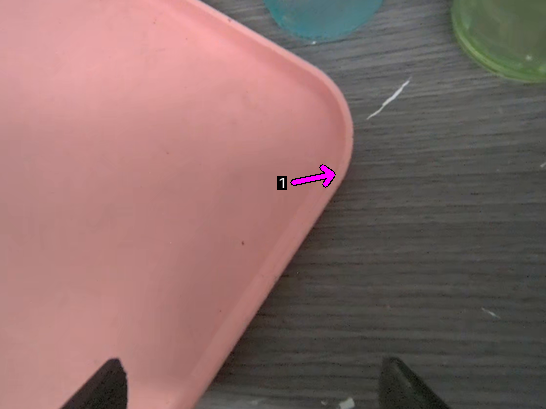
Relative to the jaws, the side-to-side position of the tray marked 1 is 0.034 meters to the right.
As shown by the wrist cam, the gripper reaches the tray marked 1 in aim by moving up.
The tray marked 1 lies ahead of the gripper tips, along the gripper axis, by 0.060 meters.
